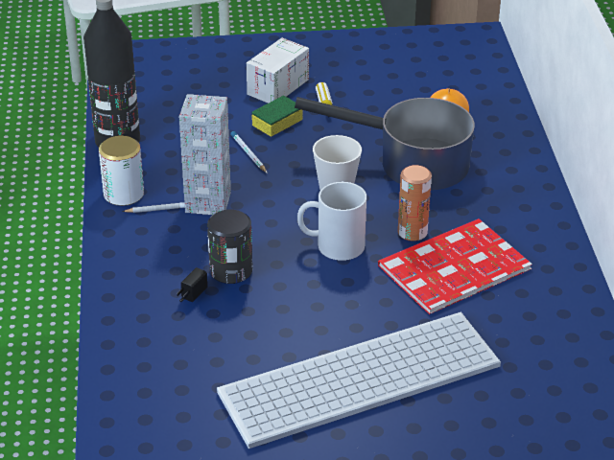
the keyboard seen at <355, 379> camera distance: 223 centimetres
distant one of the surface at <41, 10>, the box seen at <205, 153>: the surface at <41, 10>
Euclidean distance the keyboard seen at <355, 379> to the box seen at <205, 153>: 52 centimetres
